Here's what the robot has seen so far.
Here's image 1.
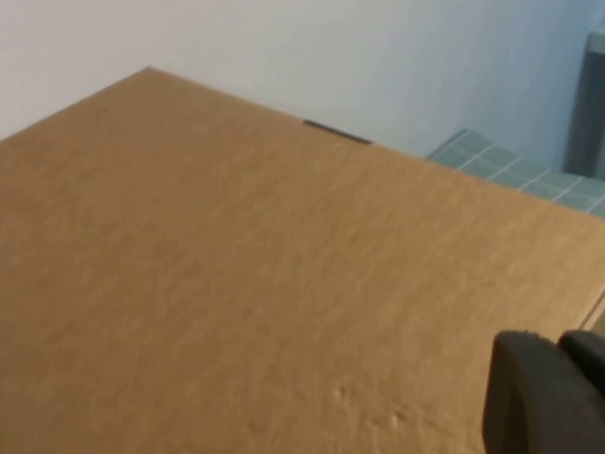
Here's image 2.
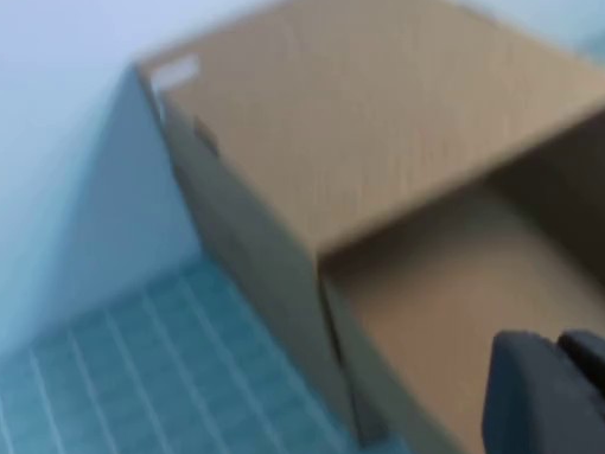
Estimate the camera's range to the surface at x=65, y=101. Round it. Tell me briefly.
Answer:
Maybe 0.66 meters.
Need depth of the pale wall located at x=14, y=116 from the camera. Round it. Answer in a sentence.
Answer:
That's 0.64 meters.
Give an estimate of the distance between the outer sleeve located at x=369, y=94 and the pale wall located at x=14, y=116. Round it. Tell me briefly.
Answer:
roughly 0.32 meters
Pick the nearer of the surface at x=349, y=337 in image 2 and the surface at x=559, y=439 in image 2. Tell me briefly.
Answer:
Going with the surface at x=559, y=439 in image 2.
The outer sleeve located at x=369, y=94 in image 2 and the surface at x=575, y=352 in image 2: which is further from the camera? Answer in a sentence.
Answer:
The outer sleeve located at x=369, y=94 in image 2 is further away.
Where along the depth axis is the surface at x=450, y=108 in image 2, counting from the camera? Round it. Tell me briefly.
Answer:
Maybe 0.55 meters.
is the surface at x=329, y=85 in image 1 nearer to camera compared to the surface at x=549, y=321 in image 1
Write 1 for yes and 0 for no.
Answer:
0
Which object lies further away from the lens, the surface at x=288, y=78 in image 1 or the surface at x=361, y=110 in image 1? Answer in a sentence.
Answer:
My answer is the surface at x=361, y=110 in image 1.
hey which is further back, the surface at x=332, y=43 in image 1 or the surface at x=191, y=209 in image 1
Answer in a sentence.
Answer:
The surface at x=332, y=43 in image 1 lies farther out.
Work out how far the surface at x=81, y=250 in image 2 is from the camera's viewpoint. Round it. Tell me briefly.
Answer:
Roughly 0.76 meters.
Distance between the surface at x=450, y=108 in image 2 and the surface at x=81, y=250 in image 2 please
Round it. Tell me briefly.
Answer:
roughly 0.42 meters
